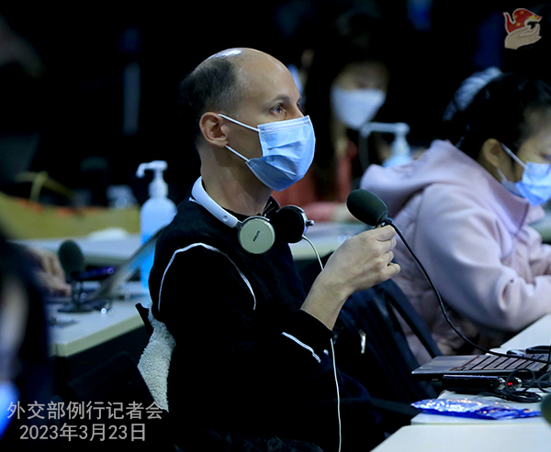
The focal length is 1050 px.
[request] Estimate how far the white headphone at (257, 225) lies from the blue surgical mask at (281, 151) in the physical scene. Tell me briefly.
[reply] approx 15 cm
[request] I'm about to grab the blue surgical mask at (281, 151). How wide is it? Tell me briefly.
[reply] Best guess: 16 cm.
[request] What's the biggest dimension of the white headphone? Tell me briefly.
[reply] Somewhere around 17 cm.
